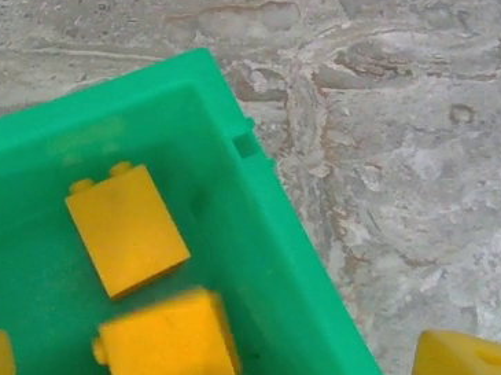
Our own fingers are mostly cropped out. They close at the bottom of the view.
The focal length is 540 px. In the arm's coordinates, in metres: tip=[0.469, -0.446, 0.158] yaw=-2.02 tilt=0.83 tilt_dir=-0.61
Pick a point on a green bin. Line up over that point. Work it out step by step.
Green bin: at (309, 283)
Where the gripper would land: (165, 364)
Offset right in the image ≈ 0.036 m
Offset up in the image ≈ 0.022 m
Image right, in the arm's axes = (cos(yaw), sin(yaw)) = (cos(-2.02), sin(-2.02)) = (-0.434, -0.901)
Image up, in the arm's axes = (-sin(yaw), cos(yaw)) = (0.901, -0.434)
Move = offset right * image right + offset up * image up = 0.036 * (-0.434, -0.901) + 0.022 * (0.901, -0.434) = (0.004, -0.042) m
Goal = tip + move = (0.469, -0.446) + (0.004, -0.042) = (0.473, -0.488) m
Distance to move = sqrt(0.004^2 + (-0.042)^2) = 0.042 m
Lined up before the move (within 0.02 m)? 0.042 >= 0.02, so no
